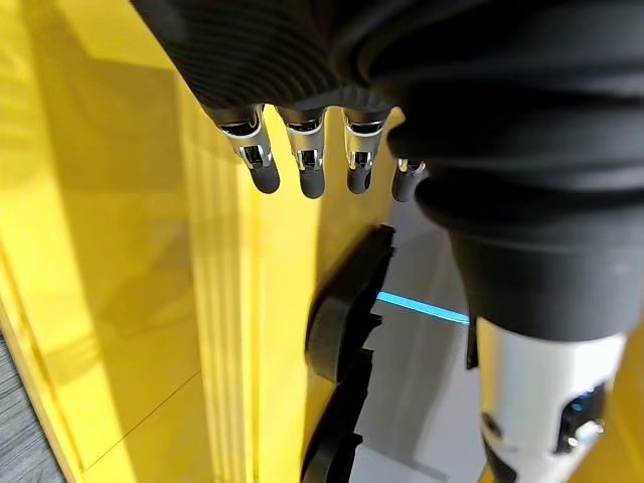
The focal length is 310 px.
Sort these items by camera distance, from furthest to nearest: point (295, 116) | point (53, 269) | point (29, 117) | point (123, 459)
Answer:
point (123, 459), point (53, 269), point (29, 117), point (295, 116)

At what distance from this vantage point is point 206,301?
185 mm

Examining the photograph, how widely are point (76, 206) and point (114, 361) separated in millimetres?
224

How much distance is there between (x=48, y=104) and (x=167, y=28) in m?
0.402

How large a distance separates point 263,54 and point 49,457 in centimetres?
70.3

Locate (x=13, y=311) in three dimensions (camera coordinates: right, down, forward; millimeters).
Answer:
(-331, 54, 329)

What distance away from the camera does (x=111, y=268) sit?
0.434 metres

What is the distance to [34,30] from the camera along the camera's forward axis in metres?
0.316

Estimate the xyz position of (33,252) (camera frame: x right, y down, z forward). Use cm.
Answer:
(-32.6, -0.8, 34.7)

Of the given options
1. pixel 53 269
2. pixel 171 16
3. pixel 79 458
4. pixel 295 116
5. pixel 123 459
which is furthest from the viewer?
pixel 123 459

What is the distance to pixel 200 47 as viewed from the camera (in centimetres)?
7.1

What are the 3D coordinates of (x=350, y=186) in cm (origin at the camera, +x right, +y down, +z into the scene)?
(1.2, -3.9, 17.0)

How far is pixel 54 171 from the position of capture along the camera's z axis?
35.6 centimetres

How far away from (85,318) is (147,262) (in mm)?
111

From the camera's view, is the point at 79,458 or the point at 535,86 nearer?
the point at 535,86

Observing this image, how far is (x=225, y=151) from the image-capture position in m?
0.145

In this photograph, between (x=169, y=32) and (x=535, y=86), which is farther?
(x=169, y=32)

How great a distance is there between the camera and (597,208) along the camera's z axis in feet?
0.146

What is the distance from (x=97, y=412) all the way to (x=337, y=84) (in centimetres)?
55.0

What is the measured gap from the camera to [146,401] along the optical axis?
528mm

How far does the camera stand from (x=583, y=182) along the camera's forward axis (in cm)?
4.4

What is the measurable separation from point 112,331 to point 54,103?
0.293 metres

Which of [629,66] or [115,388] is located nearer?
[629,66]
